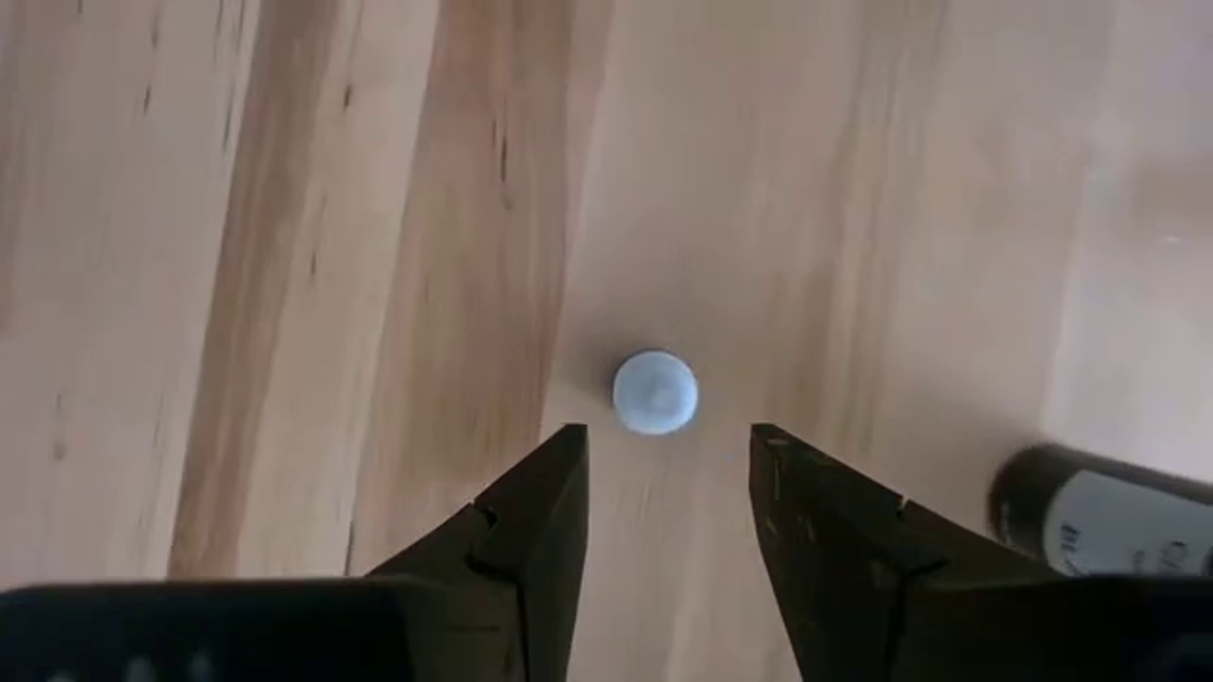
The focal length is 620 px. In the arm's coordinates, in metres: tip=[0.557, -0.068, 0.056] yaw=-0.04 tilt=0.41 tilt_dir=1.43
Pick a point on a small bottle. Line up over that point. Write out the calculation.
Small bottle: at (1092, 512)
Going straight down, the gripper lands at: (664, 439)
Gap right in the image ≈ 0.097 m
Gap up in the image ≈ -0.018 m
Image right, in the arm's axes = (cos(yaw), sin(yaw)) = (cos(-0.04), sin(-0.04)) = (0.999, -0.040)
Image up, in the arm's axes = (-sin(yaw), cos(yaw)) = (0.040, 0.999)
Move = gap right × image right + gap up × image up = 0.097 × (0.999, -0.040) + (-0.018) × (0.040, 0.999) = (0.096, -0.022) m
Goal = tip + move = (0.557, -0.068) + (0.096, -0.022) = (0.653, -0.090) m
Distance to move = √(0.096² + (-0.022)²) = 0.098 m
Lined up to begin with (within 0.02 m)? 0.098 ≥ 0.02, so no
